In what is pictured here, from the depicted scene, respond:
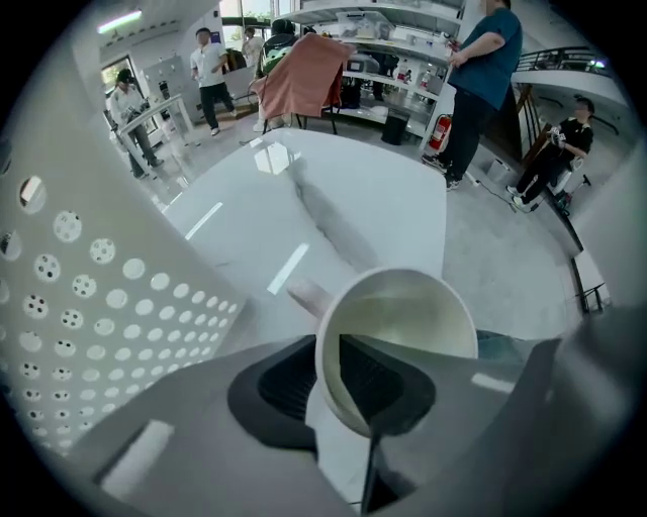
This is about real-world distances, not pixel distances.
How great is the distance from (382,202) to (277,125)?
6.407 ft

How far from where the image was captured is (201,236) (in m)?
0.196

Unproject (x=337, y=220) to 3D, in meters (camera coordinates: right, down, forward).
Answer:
(0.014, -0.055, 0.211)

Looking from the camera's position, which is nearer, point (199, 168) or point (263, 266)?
point (263, 266)

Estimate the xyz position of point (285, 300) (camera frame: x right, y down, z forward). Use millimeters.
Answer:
(-45, 45, 162)

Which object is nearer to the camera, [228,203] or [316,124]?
[228,203]

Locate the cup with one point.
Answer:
[405, 323]

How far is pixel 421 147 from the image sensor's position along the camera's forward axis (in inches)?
50.28

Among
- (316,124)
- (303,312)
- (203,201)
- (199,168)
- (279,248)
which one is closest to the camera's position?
(303,312)

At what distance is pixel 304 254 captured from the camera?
187mm

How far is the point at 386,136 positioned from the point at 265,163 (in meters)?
1.601

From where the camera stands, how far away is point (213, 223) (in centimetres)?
20.6

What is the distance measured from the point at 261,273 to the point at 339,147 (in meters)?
0.321

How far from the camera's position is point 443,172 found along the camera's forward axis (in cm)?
106.4

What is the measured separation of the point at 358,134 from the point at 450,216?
1.252 metres

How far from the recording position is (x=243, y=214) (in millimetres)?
214

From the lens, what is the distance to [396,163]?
0.937 ft

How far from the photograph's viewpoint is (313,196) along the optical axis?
23.2 cm
